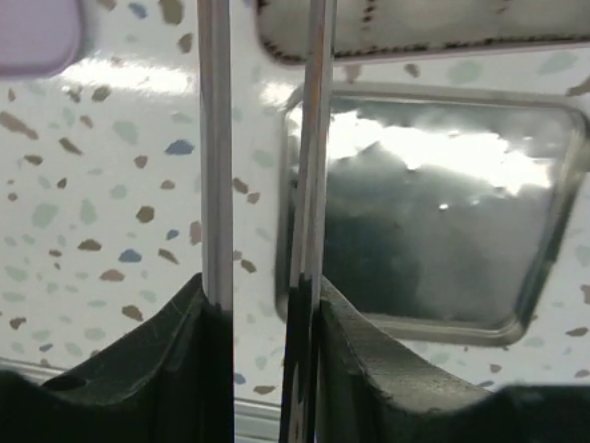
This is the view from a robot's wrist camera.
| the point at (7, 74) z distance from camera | 32.7 cm |
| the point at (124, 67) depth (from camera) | 32.4 cm |
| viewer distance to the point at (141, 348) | 9.0 cm |
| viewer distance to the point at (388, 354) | 9.0 cm |
